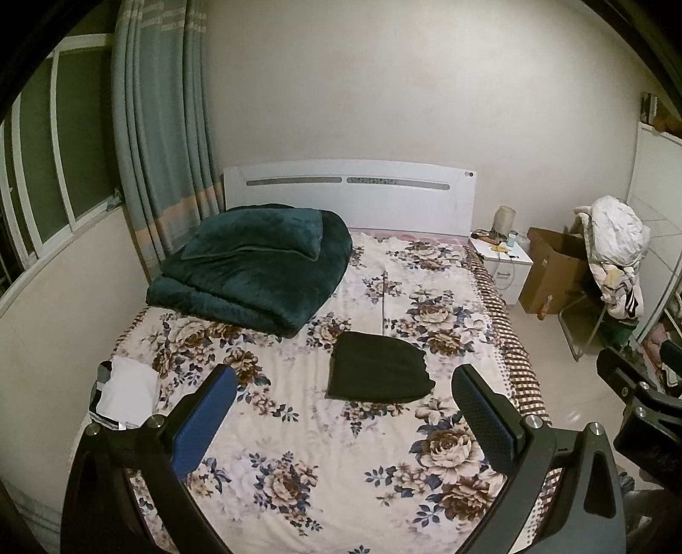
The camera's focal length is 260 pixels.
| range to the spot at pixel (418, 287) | 119.0 cm. |
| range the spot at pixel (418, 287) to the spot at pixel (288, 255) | 61.0 cm. |
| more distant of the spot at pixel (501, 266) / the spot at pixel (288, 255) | The spot at pixel (501, 266). |
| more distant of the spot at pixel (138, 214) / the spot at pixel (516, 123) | The spot at pixel (516, 123). |
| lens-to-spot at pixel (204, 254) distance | 105.4 cm. |
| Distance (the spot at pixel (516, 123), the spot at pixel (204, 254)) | 207.8 cm. |
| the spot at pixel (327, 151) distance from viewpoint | 154.3 cm. |
